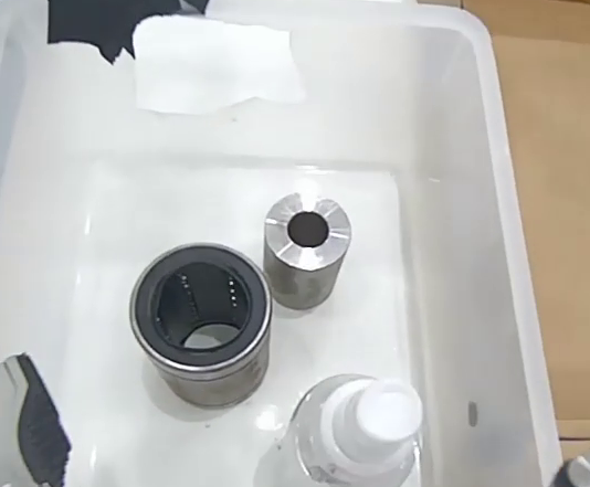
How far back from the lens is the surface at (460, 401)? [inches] 8.2 in
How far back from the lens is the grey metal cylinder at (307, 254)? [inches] 8.9 in
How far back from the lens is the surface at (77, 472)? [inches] 8.9 in
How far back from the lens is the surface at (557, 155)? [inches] 12.5 in
